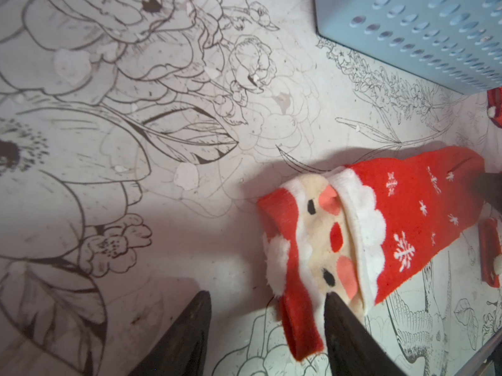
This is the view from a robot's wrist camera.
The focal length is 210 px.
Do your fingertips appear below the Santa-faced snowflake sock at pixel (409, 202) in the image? Yes.
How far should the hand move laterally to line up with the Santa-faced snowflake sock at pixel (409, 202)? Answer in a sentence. Measured sideways from the fingers, the position of the Santa-faced snowflake sock at pixel (409, 202) is 10.2 cm right.
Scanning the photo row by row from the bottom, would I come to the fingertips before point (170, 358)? No.
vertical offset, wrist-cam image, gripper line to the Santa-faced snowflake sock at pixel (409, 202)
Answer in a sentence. The TCP, moving up or down in the tool frame to center on the Santa-faced snowflake sock at pixel (409, 202), needs to go 0.8 cm up.
